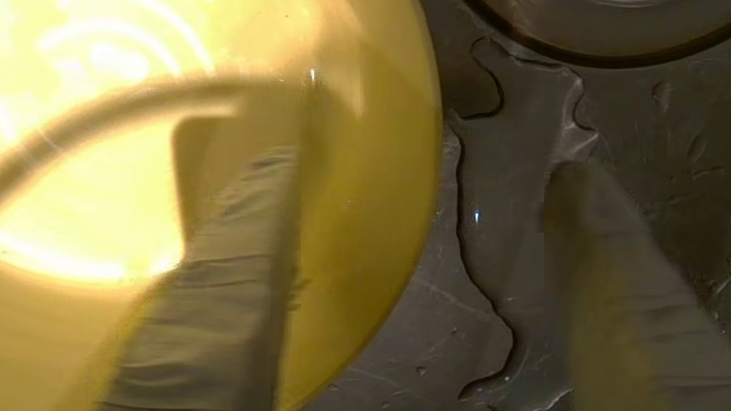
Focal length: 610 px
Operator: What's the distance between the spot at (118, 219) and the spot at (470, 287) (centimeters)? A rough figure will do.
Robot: 10 cm
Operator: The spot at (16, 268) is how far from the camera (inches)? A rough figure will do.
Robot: 6 in
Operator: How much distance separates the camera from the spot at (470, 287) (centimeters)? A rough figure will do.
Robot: 17 cm
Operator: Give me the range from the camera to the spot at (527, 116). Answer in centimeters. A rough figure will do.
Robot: 16 cm
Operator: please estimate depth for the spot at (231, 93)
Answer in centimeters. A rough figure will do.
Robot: 14 cm
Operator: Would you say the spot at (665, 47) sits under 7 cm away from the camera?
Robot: no
